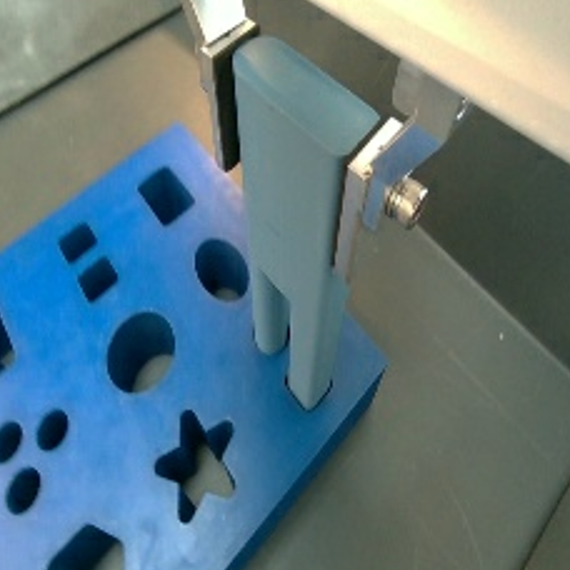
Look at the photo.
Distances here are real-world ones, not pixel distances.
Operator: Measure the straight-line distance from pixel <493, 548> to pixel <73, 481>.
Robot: ~25.0 cm
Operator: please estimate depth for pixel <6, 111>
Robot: ~41.0 cm
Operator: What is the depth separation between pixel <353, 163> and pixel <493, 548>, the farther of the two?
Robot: ~13.7 cm
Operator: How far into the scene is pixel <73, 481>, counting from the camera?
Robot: ~21.1 cm
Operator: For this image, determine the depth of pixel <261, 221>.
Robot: ~15.5 cm
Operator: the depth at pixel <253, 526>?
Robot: ~20.3 cm
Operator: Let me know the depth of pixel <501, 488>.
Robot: ~25.8 cm
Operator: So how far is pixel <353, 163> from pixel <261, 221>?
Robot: ~5.6 cm
